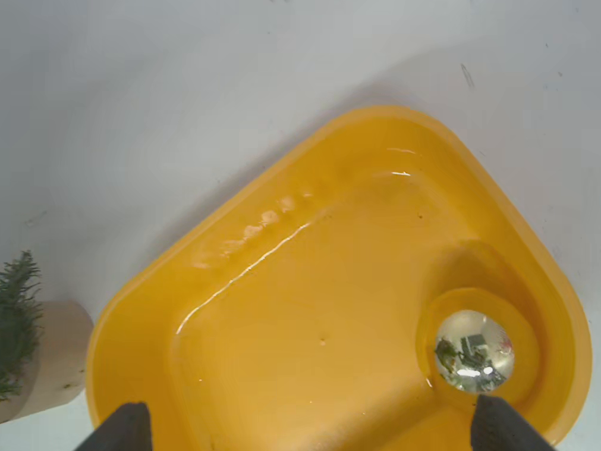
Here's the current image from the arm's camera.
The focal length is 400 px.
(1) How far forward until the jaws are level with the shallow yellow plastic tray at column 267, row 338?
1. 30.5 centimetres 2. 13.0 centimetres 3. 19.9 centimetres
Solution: 2. 13.0 centimetres
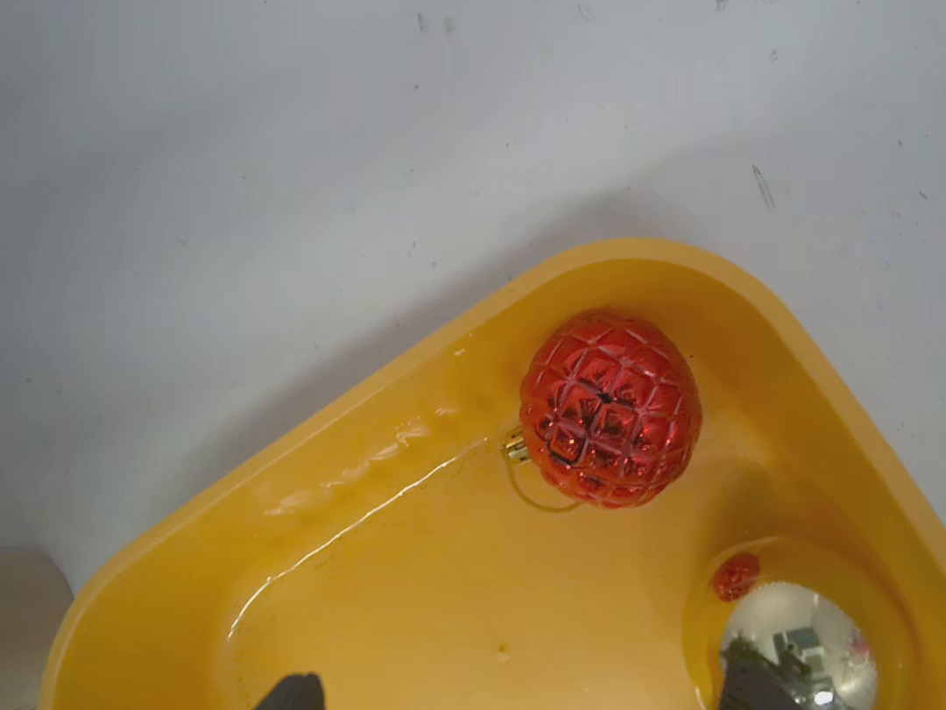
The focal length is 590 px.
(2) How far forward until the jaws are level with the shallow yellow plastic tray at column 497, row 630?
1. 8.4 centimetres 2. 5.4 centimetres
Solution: 1. 8.4 centimetres
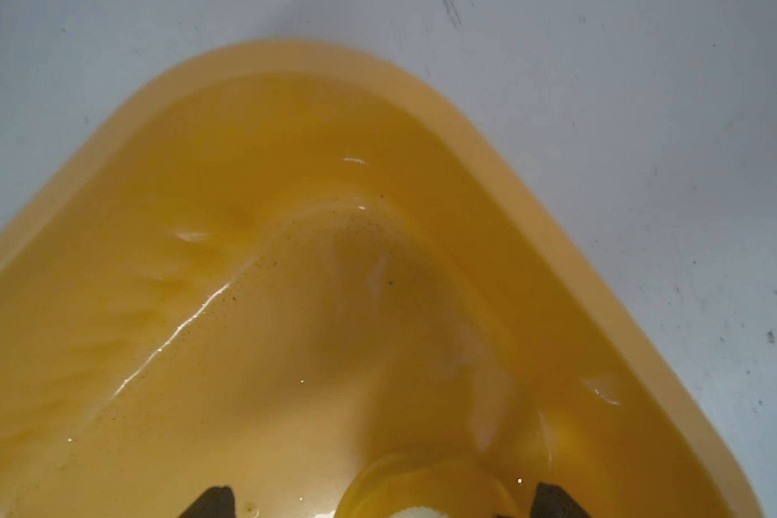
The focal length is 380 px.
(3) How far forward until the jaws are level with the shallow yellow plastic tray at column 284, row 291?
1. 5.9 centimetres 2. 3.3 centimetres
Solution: 1. 5.9 centimetres
